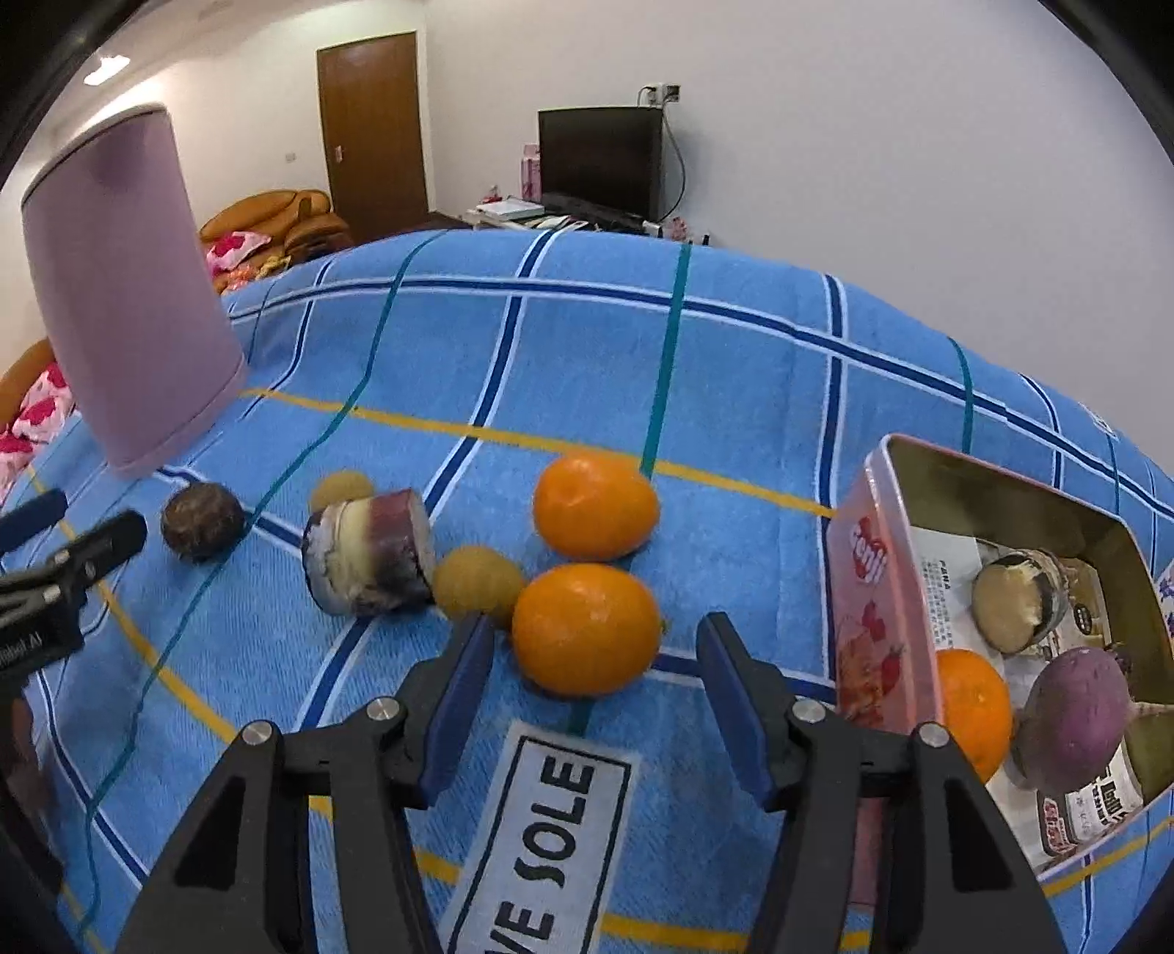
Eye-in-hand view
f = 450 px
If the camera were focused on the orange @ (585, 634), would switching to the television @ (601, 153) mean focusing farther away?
Yes.

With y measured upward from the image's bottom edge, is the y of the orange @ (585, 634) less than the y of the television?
Yes.

